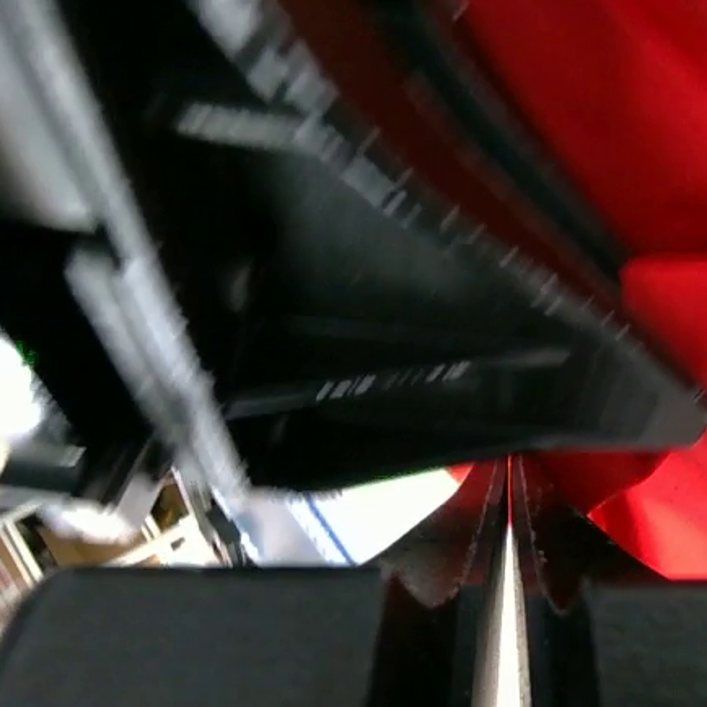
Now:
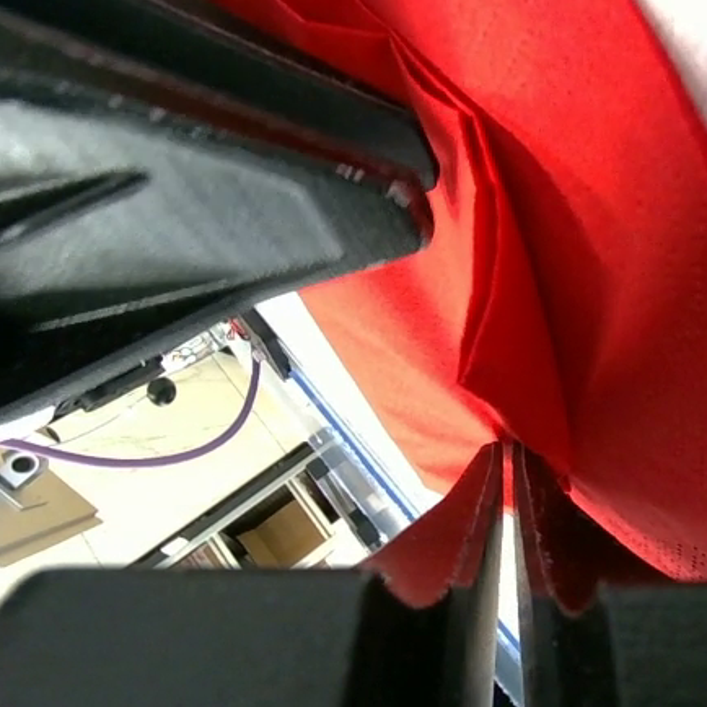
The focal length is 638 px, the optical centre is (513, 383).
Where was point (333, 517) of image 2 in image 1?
[159, 517]
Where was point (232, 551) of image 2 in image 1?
[28, 544]
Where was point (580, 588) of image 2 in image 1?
on the gripper
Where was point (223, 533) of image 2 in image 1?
[20, 522]
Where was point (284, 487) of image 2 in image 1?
hidden
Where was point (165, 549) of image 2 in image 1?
out of view
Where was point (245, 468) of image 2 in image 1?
hidden
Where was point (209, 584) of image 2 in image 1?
on the gripper
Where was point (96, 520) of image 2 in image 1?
out of view
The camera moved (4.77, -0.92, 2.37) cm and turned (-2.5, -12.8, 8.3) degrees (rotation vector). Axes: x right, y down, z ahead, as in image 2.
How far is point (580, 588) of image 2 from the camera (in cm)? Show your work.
Same point in image 1: it moves with the camera, so can't triangulate
Depth by eye: about 6.9 cm
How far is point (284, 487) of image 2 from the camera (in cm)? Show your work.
Same point in image 1: hidden, so can't triangulate
Depth by eye: about 288.5 cm
